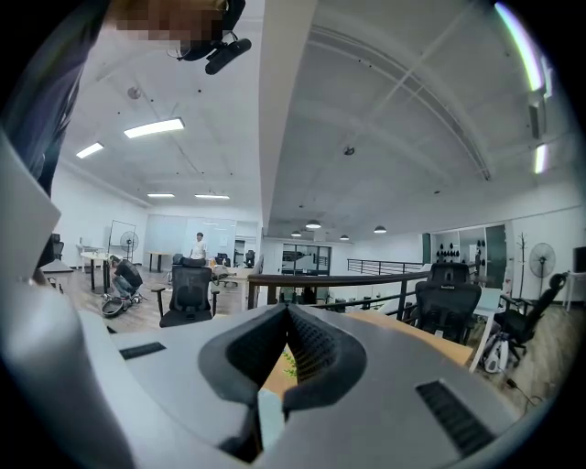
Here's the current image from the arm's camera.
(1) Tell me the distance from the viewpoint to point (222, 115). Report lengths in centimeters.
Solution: Somewhere near 192.6 cm.
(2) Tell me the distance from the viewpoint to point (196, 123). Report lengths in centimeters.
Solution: Somewhere near 196.7 cm.
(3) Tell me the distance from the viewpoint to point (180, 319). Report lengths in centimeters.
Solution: Somewhere near 109.6 cm.
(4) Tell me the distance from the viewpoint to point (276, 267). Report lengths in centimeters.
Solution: Somewhere near 681.1 cm.
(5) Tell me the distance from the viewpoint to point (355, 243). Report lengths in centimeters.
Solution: Somewhere near 689.9 cm.
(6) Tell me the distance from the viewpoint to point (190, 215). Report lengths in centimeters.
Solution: Somewhere near 461.8 cm.
